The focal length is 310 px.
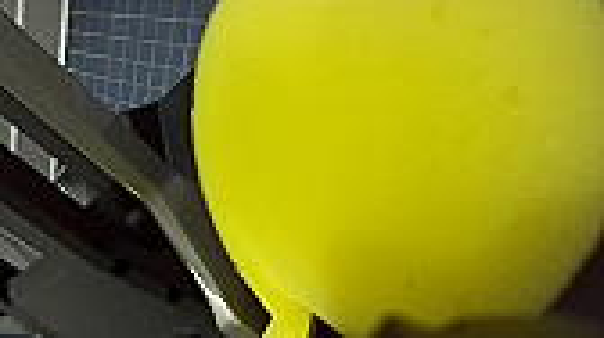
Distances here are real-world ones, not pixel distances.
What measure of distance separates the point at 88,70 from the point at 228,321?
938mm

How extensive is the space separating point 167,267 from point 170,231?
0.069ft

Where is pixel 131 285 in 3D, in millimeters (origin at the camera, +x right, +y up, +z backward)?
(-86, -60, -166)

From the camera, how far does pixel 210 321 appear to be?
17.4 cm

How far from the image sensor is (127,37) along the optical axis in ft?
2.548

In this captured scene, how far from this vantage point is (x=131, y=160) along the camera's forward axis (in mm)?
187

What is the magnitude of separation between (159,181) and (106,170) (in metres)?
0.030

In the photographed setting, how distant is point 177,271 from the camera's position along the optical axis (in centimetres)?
17.7

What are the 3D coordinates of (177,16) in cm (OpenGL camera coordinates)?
(-25.6, 34.6, -69.3)

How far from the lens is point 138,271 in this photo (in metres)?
0.169

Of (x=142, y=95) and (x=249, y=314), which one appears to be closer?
(x=249, y=314)

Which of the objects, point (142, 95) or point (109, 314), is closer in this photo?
point (109, 314)

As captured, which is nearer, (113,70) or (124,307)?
(124,307)

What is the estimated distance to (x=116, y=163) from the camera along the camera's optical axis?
7.17 inches

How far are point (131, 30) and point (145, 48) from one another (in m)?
0.070

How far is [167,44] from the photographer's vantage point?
717 millimetres

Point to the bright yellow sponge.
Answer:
(386, 163)

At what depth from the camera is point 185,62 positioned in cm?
69.6
